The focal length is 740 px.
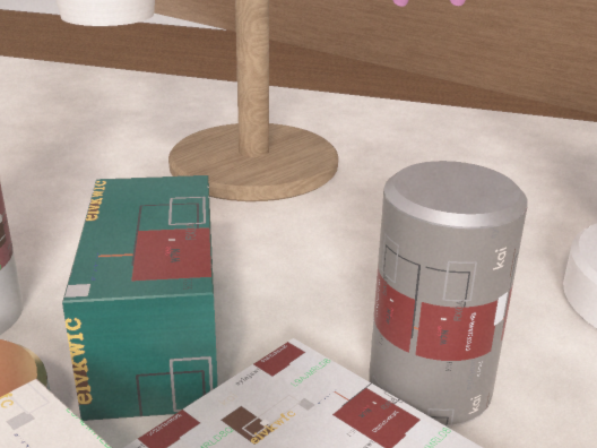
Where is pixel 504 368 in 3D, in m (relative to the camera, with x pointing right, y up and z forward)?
(0.117, -0.082, 0.418)

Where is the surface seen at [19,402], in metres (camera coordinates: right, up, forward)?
(-0.109, -0.070, 0.288)

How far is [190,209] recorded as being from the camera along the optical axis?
422 millimetres

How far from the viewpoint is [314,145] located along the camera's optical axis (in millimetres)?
669

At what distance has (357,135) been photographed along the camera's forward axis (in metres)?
0.73

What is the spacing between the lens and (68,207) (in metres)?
0.58

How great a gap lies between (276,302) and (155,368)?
0.405ft

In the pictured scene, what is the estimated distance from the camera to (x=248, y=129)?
0.63m

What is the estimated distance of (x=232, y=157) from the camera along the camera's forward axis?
64.1 centimetres

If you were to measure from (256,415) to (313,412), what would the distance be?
0.091 ft

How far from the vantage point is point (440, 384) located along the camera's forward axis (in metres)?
0.36

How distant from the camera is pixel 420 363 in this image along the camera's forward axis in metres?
0.35
